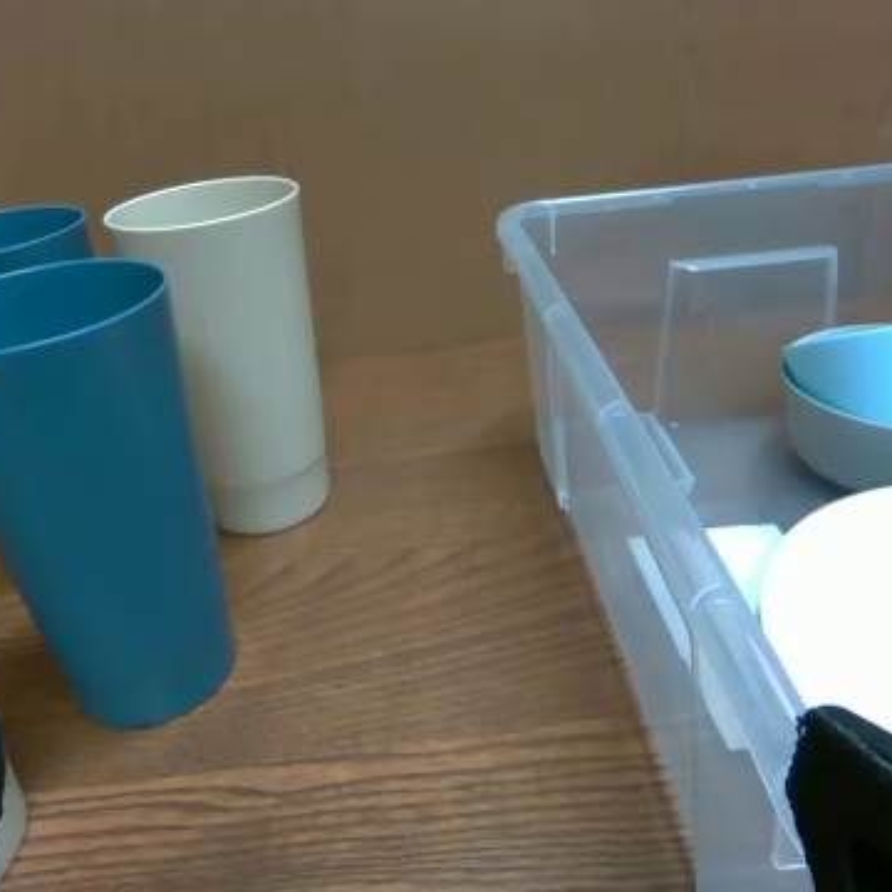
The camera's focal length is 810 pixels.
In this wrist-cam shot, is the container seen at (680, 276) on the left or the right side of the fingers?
It's right for the container seen at (680, 276).

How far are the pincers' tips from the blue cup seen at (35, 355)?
Close to 18.2 centimeters.

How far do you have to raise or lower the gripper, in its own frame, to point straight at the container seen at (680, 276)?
You'd move 3.6 centimeters down.

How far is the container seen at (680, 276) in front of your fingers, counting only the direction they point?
Around 36.2 centimeters forward.

